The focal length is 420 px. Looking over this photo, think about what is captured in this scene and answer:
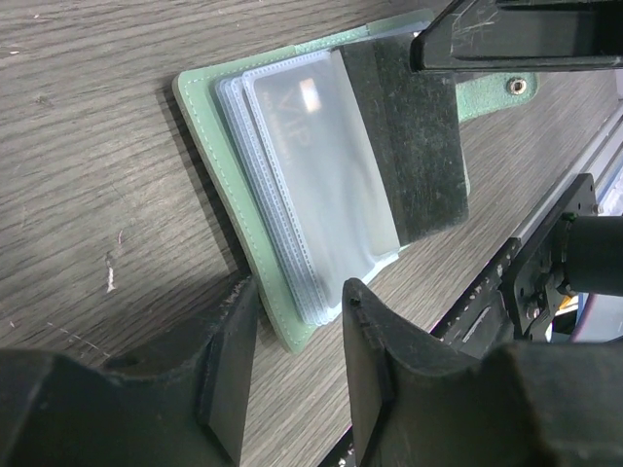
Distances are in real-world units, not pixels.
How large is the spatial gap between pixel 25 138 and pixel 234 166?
5.7 centimetres

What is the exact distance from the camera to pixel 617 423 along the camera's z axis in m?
0.03

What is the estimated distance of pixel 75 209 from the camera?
0.371ft

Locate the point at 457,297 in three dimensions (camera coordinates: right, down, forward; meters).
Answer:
(0.088, 0.038, 0.254)

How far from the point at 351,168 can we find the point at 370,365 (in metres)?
0.10

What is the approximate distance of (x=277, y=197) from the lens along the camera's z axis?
142 mm

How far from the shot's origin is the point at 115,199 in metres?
0.12

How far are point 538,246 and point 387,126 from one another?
20.8 cm

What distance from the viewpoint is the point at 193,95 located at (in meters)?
0.13

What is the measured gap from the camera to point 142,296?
0.13m

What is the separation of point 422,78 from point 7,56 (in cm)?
14.2

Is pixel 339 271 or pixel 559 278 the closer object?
pixel 339 271

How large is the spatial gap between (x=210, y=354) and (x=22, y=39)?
0.09 meters

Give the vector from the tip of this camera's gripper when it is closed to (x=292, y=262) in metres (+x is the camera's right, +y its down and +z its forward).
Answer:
(-0.002, -0.009, 0.000)

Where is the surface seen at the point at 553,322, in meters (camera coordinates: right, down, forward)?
(0.205, 0.075, 0.357)

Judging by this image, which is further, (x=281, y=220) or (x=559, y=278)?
(x=559, y=278)

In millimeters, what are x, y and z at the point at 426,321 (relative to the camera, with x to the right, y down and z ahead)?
(64, 49, 232)

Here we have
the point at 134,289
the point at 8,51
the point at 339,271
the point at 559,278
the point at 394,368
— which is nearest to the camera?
the point at 394,368

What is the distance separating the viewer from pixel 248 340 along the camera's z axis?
0.12m

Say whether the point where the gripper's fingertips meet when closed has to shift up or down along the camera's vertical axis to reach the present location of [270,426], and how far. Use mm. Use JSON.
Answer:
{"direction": "down", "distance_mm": 55}

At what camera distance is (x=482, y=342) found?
0.28 meters

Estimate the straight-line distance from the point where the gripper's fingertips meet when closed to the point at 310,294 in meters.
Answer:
0.008

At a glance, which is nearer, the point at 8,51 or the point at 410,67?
the point at 8,51

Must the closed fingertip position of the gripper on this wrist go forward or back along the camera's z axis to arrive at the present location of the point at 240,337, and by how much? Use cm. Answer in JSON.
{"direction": "back", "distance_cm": 3.9}

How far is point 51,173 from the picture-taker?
10.9 centimetres

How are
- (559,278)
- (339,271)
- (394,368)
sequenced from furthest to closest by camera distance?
(559,278)
(339,271)
(394,368)

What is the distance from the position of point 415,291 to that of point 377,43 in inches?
4.89
